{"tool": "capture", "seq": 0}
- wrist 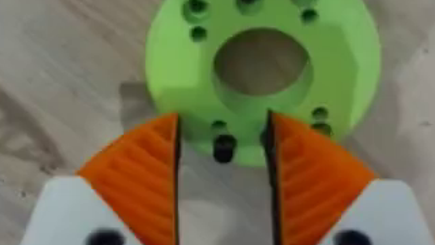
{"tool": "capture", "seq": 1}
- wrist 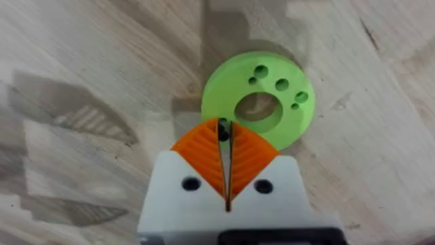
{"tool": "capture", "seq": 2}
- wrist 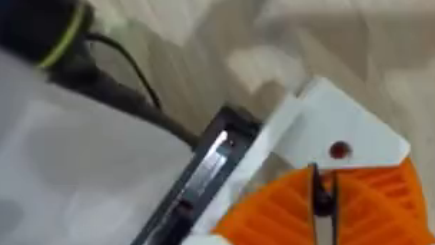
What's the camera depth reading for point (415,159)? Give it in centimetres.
39.1 cm
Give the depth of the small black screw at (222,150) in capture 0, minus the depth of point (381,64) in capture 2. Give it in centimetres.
-18.0 cm
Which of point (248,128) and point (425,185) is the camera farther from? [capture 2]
Point (425,185)
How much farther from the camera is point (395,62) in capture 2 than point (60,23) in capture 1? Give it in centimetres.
20.9 cm
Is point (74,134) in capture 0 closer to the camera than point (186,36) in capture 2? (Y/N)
Y
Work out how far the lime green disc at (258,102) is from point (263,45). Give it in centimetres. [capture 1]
4.9 cm
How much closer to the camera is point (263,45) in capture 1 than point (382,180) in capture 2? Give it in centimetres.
4.6 cm
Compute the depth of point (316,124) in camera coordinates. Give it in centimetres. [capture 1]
22.2 cm
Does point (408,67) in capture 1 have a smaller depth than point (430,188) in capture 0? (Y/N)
Y
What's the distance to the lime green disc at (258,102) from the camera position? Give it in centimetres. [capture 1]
21.1 cm
